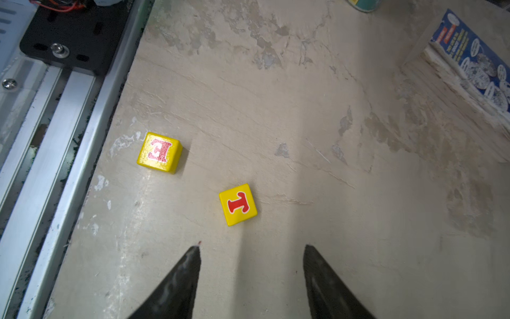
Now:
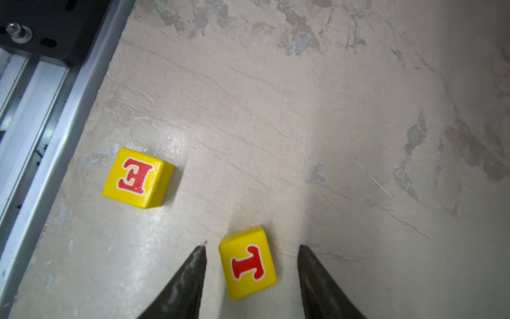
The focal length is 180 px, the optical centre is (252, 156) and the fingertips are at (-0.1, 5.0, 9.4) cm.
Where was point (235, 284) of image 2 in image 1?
[231, 216]
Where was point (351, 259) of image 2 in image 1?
[305, 203]
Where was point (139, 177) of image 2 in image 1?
[162, 151]
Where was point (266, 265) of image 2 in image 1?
[250, 203]
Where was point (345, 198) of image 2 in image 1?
[301, 165]
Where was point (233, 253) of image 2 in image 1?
[228, 197]
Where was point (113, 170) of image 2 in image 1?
[143, 146]
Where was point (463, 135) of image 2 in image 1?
[375, 122]
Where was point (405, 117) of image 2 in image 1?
[338, 112]
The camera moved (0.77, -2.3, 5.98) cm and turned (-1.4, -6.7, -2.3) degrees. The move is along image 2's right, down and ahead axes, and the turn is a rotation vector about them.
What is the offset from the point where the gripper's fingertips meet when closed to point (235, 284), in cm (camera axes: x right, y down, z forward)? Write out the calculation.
Match in image 1: (231, 216)
Lens distortion: small
Without the rotation = (231, 216) rotated by (1.4, 6.7, 2.3) degrees = (250, 210)
Disparity in y = 210 − 284 = -74 px
Pixels from centre = 210 − 156 = 54 px
Depth = (focal length × move down − pixels from centre × move ahead) ÷ disparity = (180 × (-2.3) − 54 × 5.98) ÷ (-74) = (-414 − 322.92) ÷ (-74) = -736.92 ÷ (-74) = 10.0 cm
Right of the camera ≈ -0.9 cm
Down from the camera ≈ 6.6 cm
From the fingertips = (right, down, depth) − fingertips = (-0.9, 6.6, 10.0) − (-0.1, 5.0, 9.4) = (-0.8, 1.6, 0.6) cm
Is that point where the fingertips would close? maybe
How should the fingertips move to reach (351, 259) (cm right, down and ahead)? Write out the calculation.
Match in image 1: (305, 203)
Lens distortion: small
Without the rotation = (305, 203) rotated by (1.4, 6.7, 2.3) degrees = (326, 203)
Disparity in y = 203 − 259 = -56 px
Pixels from centre = 203 − 156 = 47 px
Depth = (focal length × move down − pixels from centre × move ahead) ÷ disparity = (180 × (-2.3) − 47 × 5.98) ÷ (-56) = (-414 − 281.06) ÷ (-56) = -695.06 ÷ (-56) = 12.4 cm
Right of the camera ≈ 6.8 cm
Down from the camera ≈ 6.6 cm
From the fingertips = (right, down, depth) − fingertips = (6.8, 6.6, 12.4) − (-0.1, 5.0, 9.4) = (6.9, 1.6, 3.0) cm
Is that point where the fingertips would close? no
